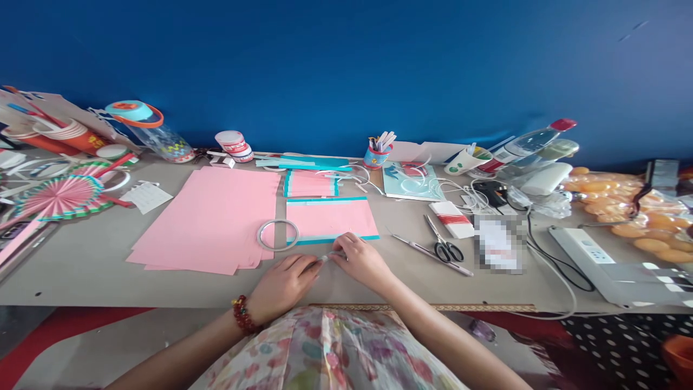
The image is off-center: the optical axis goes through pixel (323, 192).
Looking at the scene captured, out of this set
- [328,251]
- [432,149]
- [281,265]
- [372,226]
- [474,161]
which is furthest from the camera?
[432,149]

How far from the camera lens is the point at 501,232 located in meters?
0.42

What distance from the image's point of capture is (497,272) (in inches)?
16.90

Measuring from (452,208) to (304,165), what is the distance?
42.9 cm

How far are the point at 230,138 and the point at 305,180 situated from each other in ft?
0.75

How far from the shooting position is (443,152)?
52.1 cm

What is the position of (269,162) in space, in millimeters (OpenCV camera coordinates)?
(-152, -113, 481)

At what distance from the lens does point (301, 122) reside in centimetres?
46.5

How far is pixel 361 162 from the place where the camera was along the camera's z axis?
52.9 centimetres

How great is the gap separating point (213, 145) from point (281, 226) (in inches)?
14.97

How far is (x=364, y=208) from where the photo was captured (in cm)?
43.8

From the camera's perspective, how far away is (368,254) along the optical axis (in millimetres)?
298

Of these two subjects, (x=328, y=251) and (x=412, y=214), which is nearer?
(x=328, y=251)

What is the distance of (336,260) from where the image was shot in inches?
12.85

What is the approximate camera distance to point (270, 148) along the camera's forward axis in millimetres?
515

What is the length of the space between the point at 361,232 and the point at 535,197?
1.743 feet

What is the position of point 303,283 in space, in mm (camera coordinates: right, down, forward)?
(-32, 202, 284)

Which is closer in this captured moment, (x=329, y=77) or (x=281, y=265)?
(x=281, y=265)

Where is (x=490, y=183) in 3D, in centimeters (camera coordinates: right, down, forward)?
(49.7, -3.7, 50.0)

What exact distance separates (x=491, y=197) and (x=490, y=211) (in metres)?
0.05

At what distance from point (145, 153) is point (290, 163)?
427 millimetres

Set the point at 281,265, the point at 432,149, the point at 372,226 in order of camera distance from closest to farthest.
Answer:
the point at 281,265, the point at 372,226, the point at 432,149

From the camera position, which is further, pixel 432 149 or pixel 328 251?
pixel 432 149
